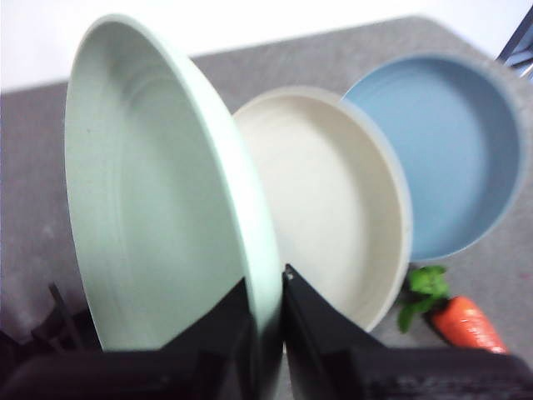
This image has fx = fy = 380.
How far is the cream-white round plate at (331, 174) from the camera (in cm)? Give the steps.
True size ≈ 17.3 cm
Edge pixels: (299, 87), (377, 321)
Apparent size = √((377 - 299)² + (321 - 87)²) = 247 px
Depth = focal length · true size / apparent size = 380 · 17.3 / 247 = 26.6 cm
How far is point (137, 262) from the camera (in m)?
0.220
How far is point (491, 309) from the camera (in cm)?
40.8
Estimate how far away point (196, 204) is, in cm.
17.2
